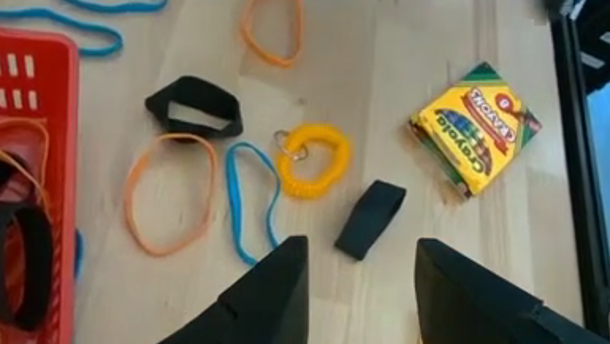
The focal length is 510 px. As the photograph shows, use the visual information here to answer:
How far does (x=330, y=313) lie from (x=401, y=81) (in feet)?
0.600

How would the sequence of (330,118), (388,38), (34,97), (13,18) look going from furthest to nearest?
(388,38), (330,118), (13,18), (34,97)

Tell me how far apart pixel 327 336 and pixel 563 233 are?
0.216 meters

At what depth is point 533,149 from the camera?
0.413 metres

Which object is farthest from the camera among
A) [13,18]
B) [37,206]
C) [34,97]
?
[13,18]

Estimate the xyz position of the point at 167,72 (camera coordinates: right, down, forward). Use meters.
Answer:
(-0.084, -0.061, 0.313)

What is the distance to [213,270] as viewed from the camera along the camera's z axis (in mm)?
279

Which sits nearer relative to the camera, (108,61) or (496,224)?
(108,61)

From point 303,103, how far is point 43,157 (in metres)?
0.160

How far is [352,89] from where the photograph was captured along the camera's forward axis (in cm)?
36.3

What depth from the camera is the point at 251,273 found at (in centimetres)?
8.5

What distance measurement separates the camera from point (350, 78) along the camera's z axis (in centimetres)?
36.7

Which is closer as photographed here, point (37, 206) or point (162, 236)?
point (37, 206)

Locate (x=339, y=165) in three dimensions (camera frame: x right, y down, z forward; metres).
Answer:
(0.022, -0.004, 0.327)

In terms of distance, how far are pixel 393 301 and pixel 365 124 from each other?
12.1 centimetres

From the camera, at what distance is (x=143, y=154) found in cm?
28.7

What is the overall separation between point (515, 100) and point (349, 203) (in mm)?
180

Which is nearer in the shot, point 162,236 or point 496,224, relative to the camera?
point 162,236

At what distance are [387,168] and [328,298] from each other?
0.100 metres

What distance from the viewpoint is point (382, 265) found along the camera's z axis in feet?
1.049

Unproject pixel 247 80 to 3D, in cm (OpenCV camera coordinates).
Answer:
(-3.7, -6.0, 33.3)

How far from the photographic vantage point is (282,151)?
1.044ft

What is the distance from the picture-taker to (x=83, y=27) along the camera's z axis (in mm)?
301
